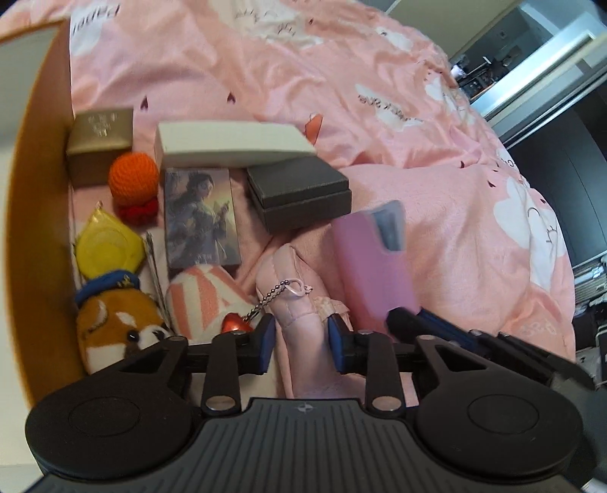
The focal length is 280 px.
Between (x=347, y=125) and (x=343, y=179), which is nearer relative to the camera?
(x=343, y=179)

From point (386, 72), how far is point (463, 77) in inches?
169.86

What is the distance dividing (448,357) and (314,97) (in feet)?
1.15

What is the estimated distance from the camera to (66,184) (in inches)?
6.26

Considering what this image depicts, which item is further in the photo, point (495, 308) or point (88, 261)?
point (495, 308)

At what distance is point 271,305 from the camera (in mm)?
152

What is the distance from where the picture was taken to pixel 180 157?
0.678 ft

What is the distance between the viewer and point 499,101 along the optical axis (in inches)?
84.47

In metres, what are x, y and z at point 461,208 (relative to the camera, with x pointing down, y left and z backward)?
(-0.043, -0.147, -0.234)

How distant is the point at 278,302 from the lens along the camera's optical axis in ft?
0.49

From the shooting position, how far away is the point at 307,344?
0.442ft

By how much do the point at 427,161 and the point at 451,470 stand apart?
1.328 ft

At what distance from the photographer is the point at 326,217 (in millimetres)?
230

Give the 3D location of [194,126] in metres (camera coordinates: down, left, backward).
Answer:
(-0.118, 0.102, -0.230)

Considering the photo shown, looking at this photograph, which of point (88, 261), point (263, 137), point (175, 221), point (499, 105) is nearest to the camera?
point (88, 261)

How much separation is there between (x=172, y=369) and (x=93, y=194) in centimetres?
19.9

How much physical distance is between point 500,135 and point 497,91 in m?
1.45

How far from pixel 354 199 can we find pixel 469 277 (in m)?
0.12

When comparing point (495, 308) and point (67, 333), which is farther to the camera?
point (495, 308)

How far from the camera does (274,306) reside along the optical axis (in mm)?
151

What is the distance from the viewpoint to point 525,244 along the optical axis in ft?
0.82

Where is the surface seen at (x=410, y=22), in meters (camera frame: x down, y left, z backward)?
(-1.645, -0.754, -1.397)

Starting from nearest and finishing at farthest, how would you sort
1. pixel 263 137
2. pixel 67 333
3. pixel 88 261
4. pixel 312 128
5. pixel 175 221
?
pixel 67 333 → pixel 88 261 → pixel 175 221 → pixel 263 137 → pixel 312 128
